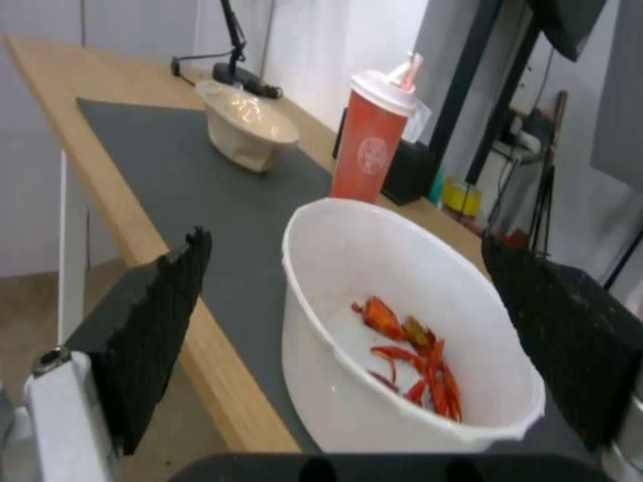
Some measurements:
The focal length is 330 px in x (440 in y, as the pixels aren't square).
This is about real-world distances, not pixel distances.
line length pixel (274, 397) to pixel (313, 53): 90 cm
pixel (313, 53) distance from lens: 101 cm
pixel (615, 342) or pixel (106, 59) in front: Pixel (615, 342)
pixel (68, 220) distance from lens: 78 cm
pixel (274, 397) observed depth: 30 cm
far object pixel (37, 154) vs pixel (617, 201): Pixel (617, 201)
dist pixel (615, 342) to pixel (617, 201): 275 cm
est. distance pixel (106, 59) to pixel (37, 154): 61 cm
